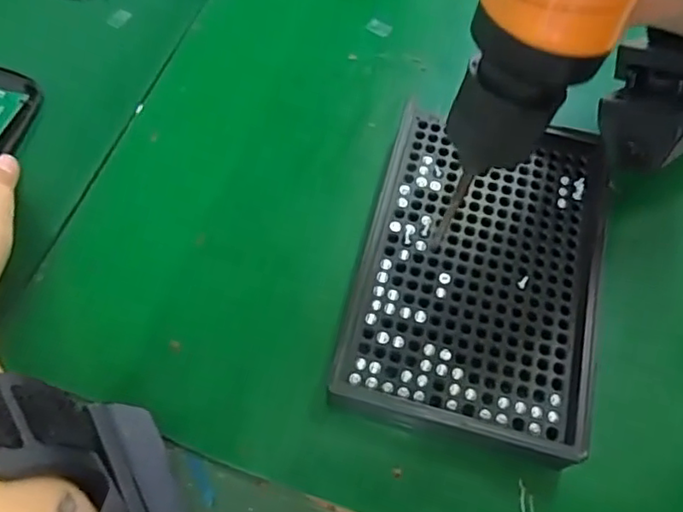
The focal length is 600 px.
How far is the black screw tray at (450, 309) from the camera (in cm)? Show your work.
Opposite edges: (568, 128), (496, 443)
Actual size ≈ 13.4 cm
Size in the image = sqrt((568 - 496)^2 + (443 - 128)^2) = 323 px
Distance = focal length * actual size / size in the image = 600 * 13.4 / 323 = 24.9 cm
